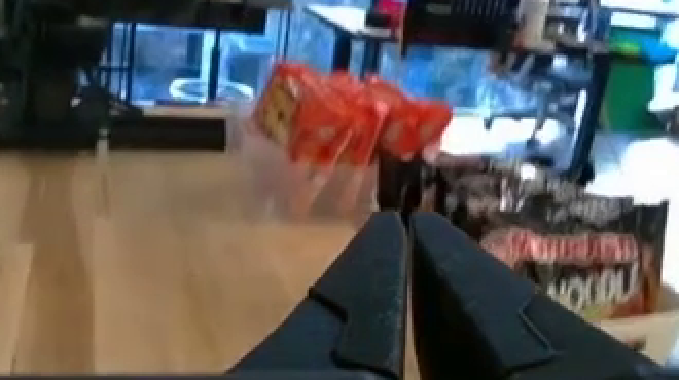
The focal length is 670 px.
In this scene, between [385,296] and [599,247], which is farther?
[599,247]

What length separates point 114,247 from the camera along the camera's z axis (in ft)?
1.75

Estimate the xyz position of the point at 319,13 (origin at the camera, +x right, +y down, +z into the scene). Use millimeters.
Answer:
(-85, -776, 2871)

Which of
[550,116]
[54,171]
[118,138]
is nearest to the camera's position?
[54,171]

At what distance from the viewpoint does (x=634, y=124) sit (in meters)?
4.63

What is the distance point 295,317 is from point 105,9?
1.671ft

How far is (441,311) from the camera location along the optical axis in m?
0.08

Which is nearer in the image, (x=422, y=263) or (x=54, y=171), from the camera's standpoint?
(x=422, y=263)

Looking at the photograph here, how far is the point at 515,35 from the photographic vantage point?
270.4 centimetres

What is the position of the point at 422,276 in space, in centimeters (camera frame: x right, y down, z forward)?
(1.1, 1.1, 8.8)

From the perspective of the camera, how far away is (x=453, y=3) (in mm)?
2468

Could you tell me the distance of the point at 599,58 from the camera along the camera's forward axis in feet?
9.76

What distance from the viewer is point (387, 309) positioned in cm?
7.3

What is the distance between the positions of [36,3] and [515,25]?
2377 millimetres

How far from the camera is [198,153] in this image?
30.26 inches

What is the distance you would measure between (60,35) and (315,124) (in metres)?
0.28

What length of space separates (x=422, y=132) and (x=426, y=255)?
54.5 cm

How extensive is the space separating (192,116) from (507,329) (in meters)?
0.79

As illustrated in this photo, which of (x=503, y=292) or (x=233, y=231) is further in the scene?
(x=233, y=231)

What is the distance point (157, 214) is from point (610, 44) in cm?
288.5

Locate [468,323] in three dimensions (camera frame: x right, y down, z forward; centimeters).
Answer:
(1.4, 1.4, 7.2)

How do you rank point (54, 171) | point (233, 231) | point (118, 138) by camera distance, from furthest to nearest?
point (118, 138) → point (54, 171) → point (233, 231)

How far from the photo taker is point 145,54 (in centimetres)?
354.7
